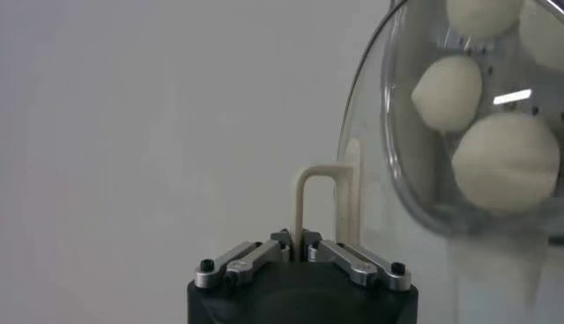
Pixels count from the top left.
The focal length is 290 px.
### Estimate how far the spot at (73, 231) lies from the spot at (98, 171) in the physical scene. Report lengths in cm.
Best guess: 13.2 centimeters.

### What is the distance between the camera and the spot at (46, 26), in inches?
It's roughly 23.0 inches from the lens.

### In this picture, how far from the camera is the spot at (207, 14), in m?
It's roughly 0.570 meters from the lens.

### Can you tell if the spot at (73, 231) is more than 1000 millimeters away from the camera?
no

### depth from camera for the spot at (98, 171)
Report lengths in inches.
The depth is 22.9 inches.

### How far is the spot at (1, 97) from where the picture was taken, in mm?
587 millimeters from the camera.

